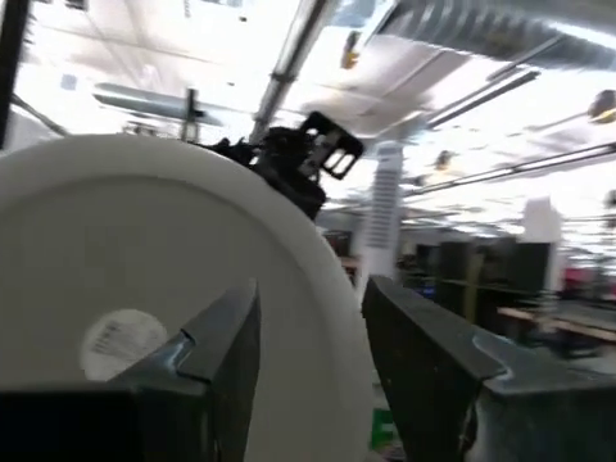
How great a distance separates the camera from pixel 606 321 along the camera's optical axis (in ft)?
10.324

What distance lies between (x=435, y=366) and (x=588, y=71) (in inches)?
146.81

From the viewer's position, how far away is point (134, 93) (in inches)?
196.55

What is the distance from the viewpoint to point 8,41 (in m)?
0.622

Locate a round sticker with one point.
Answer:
[122,345]

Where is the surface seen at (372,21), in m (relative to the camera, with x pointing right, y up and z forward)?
(0.420, 1.385, 2.791)

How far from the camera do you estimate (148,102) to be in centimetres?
498.9

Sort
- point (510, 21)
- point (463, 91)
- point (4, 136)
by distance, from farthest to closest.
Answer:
point (463, 91) > point (510, 21) > point (4, 136)

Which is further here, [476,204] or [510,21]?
[476,204]

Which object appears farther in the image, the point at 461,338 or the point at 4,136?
the point at 4,136

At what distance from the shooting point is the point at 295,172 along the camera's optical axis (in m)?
0.330

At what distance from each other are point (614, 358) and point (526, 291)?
777 mm

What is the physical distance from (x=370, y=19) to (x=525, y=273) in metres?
2.578

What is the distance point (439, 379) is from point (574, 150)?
5.770 meters

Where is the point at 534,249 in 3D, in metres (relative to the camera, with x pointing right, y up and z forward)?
(2.022, -0.166, 3.959)

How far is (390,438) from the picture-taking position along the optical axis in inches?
20.37

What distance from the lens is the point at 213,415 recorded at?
5.9 centimetres

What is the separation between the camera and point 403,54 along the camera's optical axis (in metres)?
3.909
